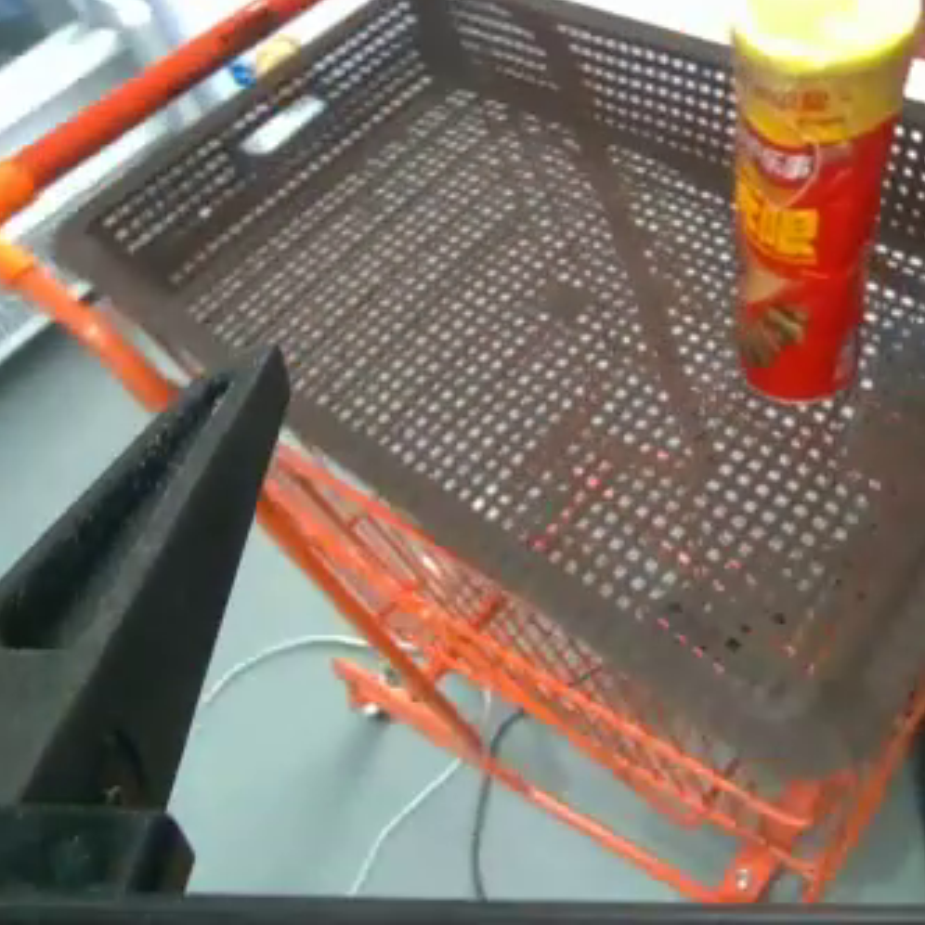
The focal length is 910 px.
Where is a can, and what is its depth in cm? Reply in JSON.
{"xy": [831, 20], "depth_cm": 31.4}
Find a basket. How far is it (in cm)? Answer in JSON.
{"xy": [436, 215], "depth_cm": 59.2}
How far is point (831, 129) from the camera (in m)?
0.33
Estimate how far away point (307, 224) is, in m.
0.61
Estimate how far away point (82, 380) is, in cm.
133.8
